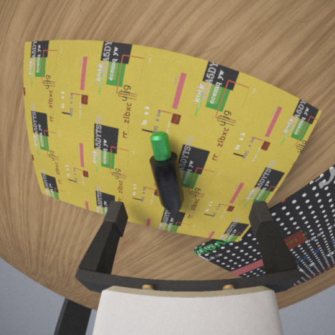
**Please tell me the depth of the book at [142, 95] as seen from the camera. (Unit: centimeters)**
8.7 cm.

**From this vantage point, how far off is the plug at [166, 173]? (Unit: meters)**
0.093 m.

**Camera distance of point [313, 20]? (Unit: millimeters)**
57 mm.

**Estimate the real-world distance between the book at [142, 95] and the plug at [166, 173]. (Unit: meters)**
0.041 m.

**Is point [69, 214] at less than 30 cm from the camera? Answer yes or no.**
Yes.

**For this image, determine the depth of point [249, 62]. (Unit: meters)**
0.081 m.

